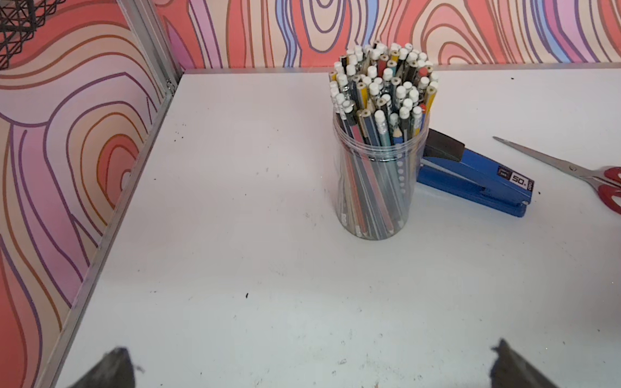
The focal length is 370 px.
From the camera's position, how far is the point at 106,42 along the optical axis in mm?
473

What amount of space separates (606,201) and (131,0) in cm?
65.4

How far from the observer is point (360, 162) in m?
0.316

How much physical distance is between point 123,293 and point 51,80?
0.763 feet

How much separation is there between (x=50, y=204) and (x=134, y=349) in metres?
0.174

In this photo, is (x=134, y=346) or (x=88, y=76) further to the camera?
(x=88, y=76)

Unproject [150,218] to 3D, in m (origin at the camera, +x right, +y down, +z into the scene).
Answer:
(-0.198, 0.026, 0.454)

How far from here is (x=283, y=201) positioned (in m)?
0.452

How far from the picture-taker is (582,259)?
0.388 m

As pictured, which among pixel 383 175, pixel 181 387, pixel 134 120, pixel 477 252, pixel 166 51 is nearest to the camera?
pixel 383 175

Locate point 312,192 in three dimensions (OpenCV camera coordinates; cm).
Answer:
(0.2, -0.3, 45.5)

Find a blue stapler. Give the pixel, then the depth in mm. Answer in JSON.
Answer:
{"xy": [477, 180], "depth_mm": 407}

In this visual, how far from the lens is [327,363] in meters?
0.352

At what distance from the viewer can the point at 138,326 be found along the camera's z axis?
385mm

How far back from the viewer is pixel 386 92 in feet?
0.878

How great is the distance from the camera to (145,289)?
1.330 feet

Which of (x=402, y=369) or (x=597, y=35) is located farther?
(x=597, y=35)

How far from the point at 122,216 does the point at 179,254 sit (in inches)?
4.00
